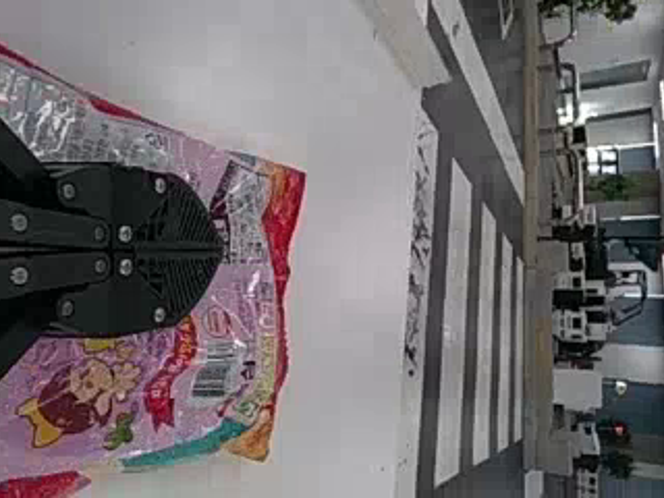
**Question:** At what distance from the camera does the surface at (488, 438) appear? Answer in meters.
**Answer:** 4.006 meters

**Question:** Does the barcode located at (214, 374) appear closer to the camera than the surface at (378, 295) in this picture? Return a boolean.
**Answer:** true

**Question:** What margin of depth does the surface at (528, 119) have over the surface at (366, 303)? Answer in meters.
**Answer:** 5.959 meters

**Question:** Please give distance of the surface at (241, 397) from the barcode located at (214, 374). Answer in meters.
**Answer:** 0.026 meters

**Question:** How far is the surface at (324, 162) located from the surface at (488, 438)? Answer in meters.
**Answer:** 4.287 meters

